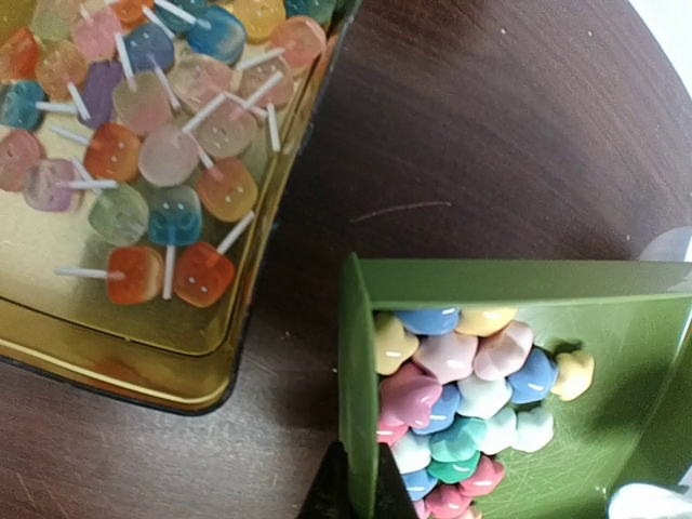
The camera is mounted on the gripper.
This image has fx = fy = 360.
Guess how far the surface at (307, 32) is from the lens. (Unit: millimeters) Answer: 127 mm from the camera.
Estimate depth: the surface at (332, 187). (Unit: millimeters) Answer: Its depth is about 153 mm.
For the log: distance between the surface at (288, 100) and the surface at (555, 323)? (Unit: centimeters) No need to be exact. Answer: That's roughly 14 cm.
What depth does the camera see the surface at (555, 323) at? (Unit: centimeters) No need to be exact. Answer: Close to 13 cm.
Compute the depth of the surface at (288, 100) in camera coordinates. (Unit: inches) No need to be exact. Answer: About 5 in from the camera.
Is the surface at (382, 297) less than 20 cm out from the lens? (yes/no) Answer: Yes
